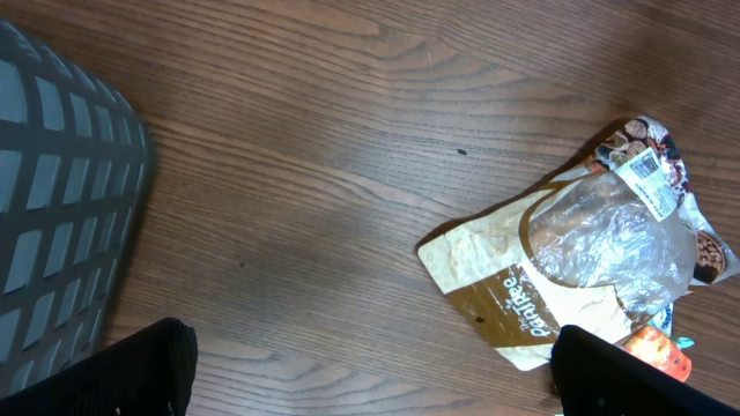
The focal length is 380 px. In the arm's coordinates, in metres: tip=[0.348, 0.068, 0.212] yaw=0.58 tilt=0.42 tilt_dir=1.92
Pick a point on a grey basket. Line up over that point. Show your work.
Grey basket: at (75, 145)
Where the gripper would land: (344, 235)
Gap right in the picture ≈ -0.134 m
Gap up in the picture ≈ 0.059 m
Picture right, in the arm's axes = (cos(yaw), sin(yaw)) = (cos(0.58), sin(0.58)) = (0.836, 0.548)
Picture up, in the arm's axes = (-sin(yaw), cos(yaw)) = (-0.548, 0.836)
Move = gap right × picture right + gap up × picture up = -0.134 × (0.836, 0.548) + 0.059 × (-0.548, 0.836) = (-0.144, -0.024) m
New position = tip + move = (0.348, 0.068) + (-0.144, -0.024) = (0.204, 0.044) m
Length of the move = √((-0.144)² + (-0.024)²) = 0.146 m
Lined up before moving (within 0.02 m)? 0.146 ≥ 0.02, so no
